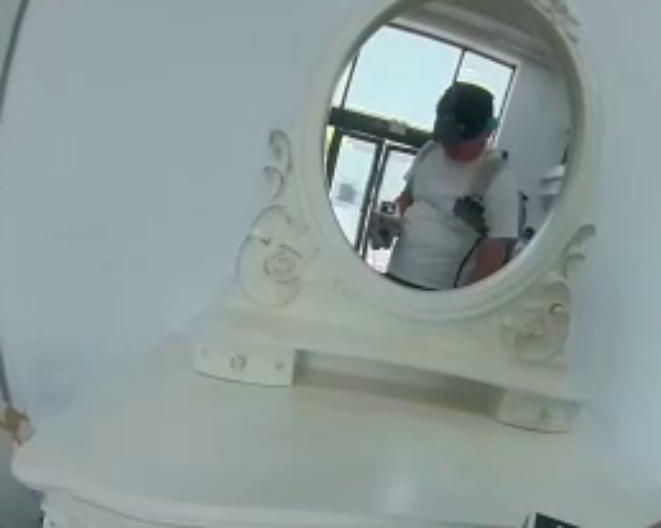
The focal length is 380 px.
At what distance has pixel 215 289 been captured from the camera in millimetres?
810

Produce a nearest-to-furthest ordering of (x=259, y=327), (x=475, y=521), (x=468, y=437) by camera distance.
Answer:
1. (x=475, y=521)
2. (x=468, y=437)
3. (x=259, y=327)

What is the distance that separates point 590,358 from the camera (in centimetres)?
72.3

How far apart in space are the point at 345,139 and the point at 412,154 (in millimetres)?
127

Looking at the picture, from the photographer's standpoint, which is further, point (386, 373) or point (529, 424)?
point (386, 373)

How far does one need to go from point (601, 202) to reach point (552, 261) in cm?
16.9

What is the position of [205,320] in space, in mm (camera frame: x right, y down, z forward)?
(-227, 92, 730)

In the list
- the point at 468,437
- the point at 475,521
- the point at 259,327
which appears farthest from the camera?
the point at 259,327

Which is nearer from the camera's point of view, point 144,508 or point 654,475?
point 144,508

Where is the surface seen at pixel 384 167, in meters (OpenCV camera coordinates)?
(0.096, -0.187, 0.778)

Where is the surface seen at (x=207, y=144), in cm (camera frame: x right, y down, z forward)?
(-23.5, -23.3, 80.7)

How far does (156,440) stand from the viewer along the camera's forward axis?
49.0 centimetres

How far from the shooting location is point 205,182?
2.667 feet

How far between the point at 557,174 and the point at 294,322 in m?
0.594

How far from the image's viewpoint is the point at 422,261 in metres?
0.766

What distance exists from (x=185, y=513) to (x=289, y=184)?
563 mm

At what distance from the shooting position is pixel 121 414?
53.7 centimetres

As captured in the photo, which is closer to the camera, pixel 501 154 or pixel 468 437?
pixel 468 437

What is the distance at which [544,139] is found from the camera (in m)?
0.733

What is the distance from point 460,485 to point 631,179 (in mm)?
724

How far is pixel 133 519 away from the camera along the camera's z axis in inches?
14.92

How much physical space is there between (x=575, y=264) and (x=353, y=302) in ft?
1.504

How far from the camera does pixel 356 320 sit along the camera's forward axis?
0.759 m
